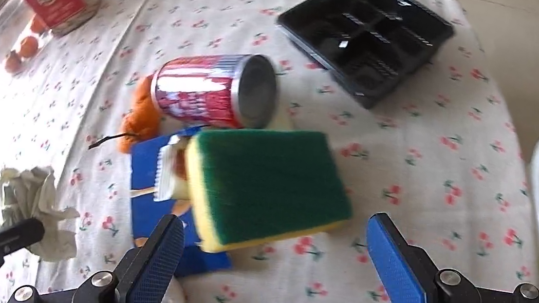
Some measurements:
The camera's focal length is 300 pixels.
- I'm curious how wide the green sponge seen at 259,185 is.
- 5.9cm
- Estimate the true distance between the green sponge seen at 259,185 and the black compartment tray seen at 362,29.
- 16.1cm
